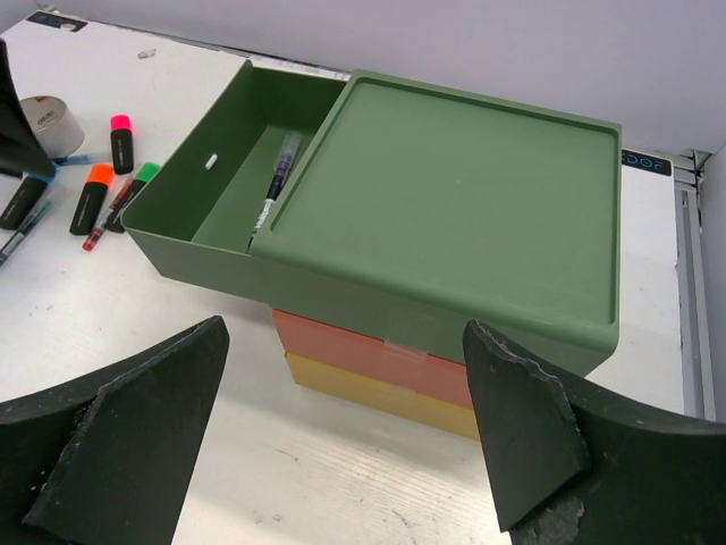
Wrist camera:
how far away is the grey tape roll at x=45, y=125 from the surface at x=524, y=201 0.610 m
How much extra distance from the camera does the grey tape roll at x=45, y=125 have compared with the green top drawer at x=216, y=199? 0.215 m
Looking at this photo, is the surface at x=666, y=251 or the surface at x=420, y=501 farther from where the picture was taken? The surface at x=666, y=251
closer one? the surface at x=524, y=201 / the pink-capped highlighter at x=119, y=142 The surface at x=524, y=201
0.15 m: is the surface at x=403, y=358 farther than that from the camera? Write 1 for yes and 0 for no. 1
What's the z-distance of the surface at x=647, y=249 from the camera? 0.531 m
